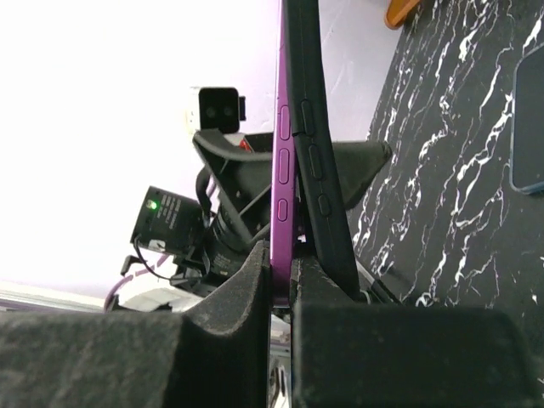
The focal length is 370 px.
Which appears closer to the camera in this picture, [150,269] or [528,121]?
[528,121]

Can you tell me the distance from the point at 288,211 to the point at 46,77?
2.568 ft

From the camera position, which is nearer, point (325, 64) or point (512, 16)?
point (512, 16)

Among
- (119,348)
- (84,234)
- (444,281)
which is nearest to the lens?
(119,348)

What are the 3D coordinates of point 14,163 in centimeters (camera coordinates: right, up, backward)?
(-49.9, 7.8, -75.7)

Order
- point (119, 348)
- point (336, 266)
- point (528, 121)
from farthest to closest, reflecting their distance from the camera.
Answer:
point (528, 121)
point (336, 266)
point (119, 348)

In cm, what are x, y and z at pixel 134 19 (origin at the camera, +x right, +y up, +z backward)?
(-25.9, 35.0, -72.3)

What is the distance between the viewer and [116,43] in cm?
72.9

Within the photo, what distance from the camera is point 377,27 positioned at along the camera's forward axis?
2.487 feet

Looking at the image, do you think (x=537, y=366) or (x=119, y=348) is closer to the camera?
(x=119, y=348)

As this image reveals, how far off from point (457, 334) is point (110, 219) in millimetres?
842

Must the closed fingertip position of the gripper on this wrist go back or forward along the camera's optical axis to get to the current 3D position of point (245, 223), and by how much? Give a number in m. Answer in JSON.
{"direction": "forward", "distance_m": 0.107}

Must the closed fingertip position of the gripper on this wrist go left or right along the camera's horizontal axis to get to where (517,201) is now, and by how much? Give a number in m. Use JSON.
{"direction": "right", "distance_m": 0.228}

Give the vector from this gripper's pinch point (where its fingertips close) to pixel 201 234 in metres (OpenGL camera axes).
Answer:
(-0.070, -0.009, -0.200)

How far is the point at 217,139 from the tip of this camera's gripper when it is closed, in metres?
0.156

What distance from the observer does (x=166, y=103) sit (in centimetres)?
75.9

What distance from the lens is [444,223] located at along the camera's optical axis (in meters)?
0.428

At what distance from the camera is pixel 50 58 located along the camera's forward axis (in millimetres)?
724

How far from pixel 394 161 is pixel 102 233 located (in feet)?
1.992

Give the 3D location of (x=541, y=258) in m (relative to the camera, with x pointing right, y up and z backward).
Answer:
(0.227, -0.046, -0.288)

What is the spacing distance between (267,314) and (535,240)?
1.016 feet

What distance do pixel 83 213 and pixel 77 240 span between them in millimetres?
59

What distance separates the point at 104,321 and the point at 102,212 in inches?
32.57

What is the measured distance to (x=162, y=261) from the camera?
0.484m

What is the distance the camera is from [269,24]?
744mm

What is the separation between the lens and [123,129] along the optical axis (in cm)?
76.2

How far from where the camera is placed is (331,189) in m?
0.120
